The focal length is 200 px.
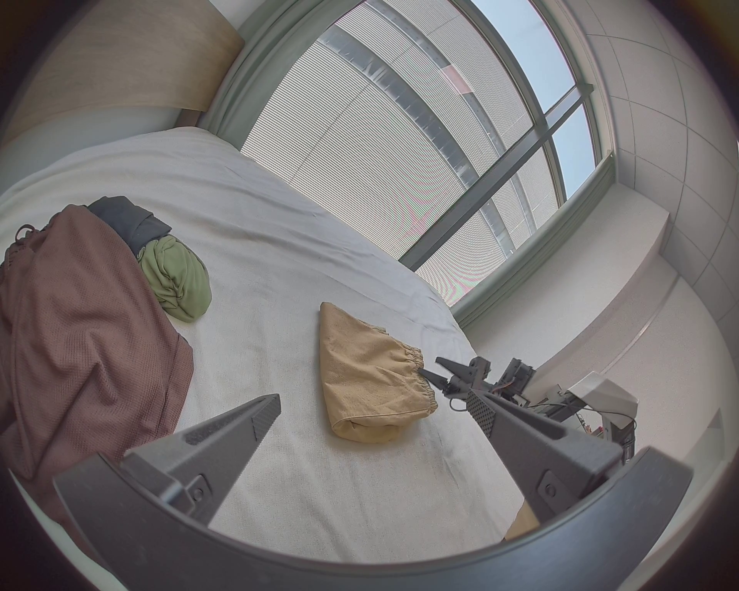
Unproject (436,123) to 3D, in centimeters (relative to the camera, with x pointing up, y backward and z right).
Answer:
(105.2, -94.5, 40.8)

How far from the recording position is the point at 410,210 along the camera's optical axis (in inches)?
51.90

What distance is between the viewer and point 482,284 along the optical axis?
5.705 ft

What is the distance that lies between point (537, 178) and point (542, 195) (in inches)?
7.65

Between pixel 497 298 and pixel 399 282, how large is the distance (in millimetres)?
1389

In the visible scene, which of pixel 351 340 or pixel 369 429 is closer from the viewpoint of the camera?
pixel 369 429

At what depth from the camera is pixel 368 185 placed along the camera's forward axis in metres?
1.142

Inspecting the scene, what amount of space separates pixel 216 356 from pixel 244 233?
30.1 centimetres

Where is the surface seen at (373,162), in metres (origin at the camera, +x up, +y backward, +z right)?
(0.798, -1.052, 0.028)

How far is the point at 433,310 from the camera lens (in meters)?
1.137

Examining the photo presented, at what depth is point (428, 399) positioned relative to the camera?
363 millimetres

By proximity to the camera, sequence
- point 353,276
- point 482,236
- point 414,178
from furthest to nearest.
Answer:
point 482,236 > point 414,178 > point 353,276

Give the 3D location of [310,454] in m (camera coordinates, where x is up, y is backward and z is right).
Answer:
(-0.204, -0.210, -0.075)

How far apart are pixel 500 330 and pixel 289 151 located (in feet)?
7.597

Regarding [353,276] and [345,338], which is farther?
[353,276]

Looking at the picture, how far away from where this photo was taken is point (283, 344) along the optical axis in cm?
30.4

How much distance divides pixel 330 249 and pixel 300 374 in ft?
1.578

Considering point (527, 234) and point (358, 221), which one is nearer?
point (358, 221)

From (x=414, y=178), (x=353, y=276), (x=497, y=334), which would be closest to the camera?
(x=353, y=276)

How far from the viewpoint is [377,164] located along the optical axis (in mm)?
1067

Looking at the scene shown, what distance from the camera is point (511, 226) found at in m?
1.450

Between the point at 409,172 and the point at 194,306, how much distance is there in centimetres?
131.6

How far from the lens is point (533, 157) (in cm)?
107.3
